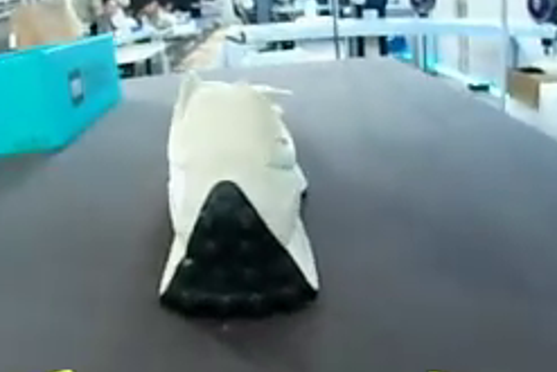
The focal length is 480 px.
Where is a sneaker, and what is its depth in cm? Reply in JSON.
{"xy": [237, 201], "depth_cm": 23.2}
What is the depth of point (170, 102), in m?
0.849
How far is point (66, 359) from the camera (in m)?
0.234
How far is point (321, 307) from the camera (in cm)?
26.4
